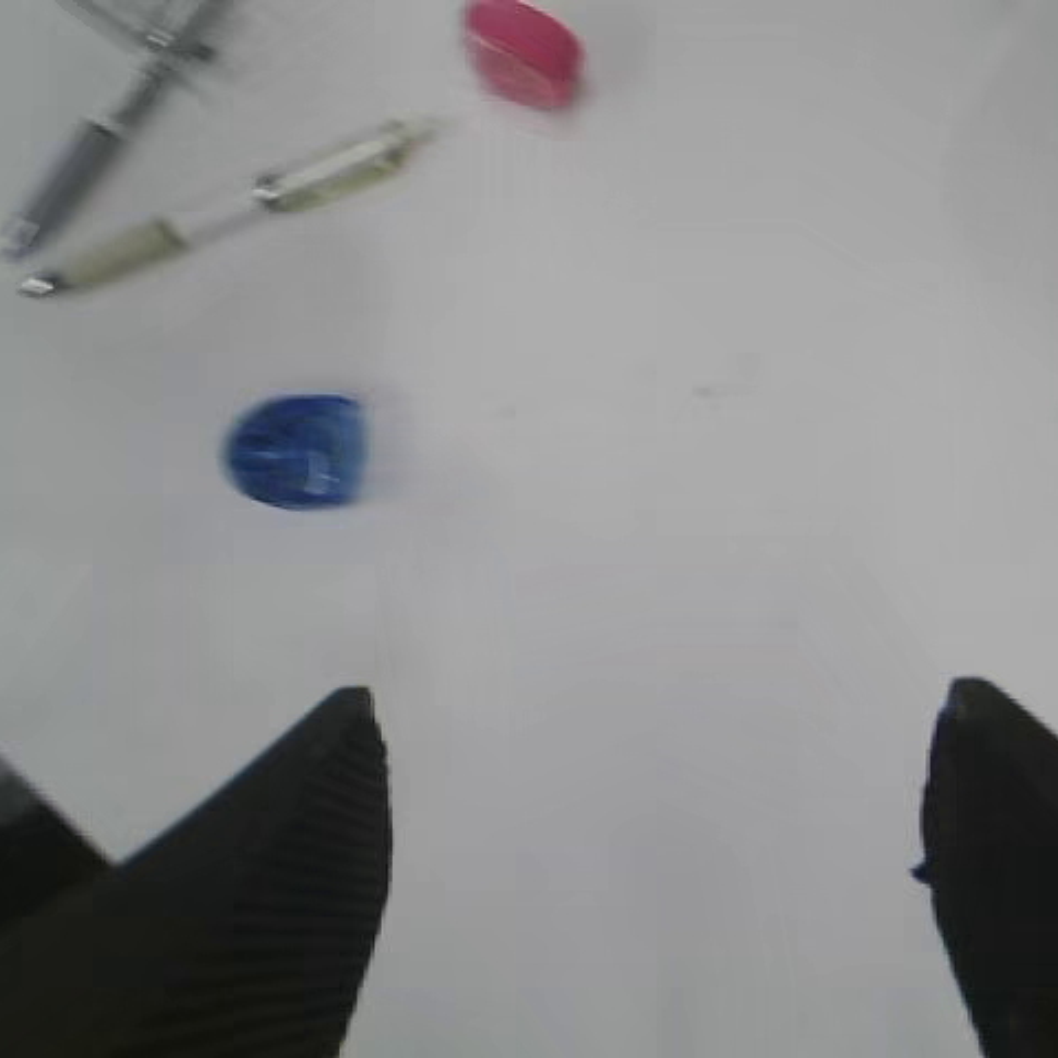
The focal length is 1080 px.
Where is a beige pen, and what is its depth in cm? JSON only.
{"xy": [307, 186], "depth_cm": 37.5}
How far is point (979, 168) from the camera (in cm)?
36.9
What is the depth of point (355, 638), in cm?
35.3
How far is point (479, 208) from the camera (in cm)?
37.6
